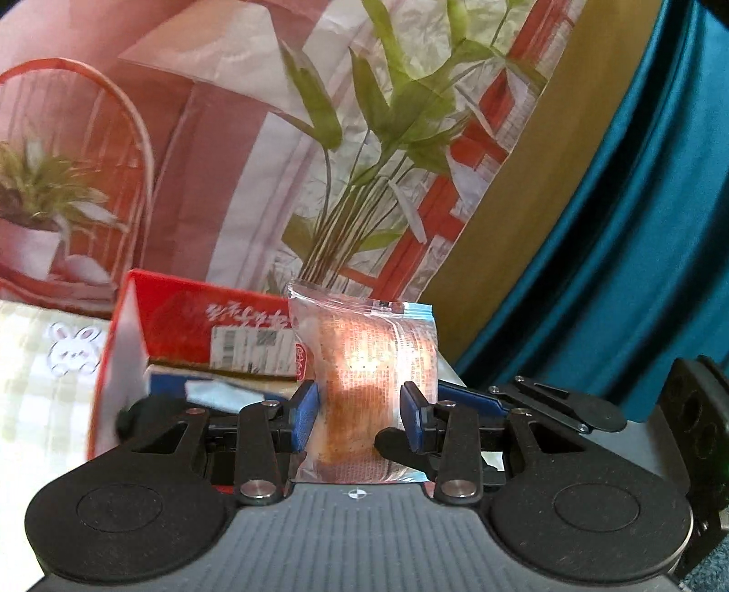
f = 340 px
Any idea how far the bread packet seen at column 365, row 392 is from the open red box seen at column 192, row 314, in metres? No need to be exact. Estimated: 0.25 m.
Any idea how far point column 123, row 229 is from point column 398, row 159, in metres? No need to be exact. Estimated: 0.42 m.
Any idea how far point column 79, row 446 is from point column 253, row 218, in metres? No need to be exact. Estimated: 0.37 m.
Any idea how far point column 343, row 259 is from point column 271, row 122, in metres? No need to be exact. Estimated: 0.25 m.
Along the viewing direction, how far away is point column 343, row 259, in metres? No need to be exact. Around 0.55 m.
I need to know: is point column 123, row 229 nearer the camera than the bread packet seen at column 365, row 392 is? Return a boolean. false
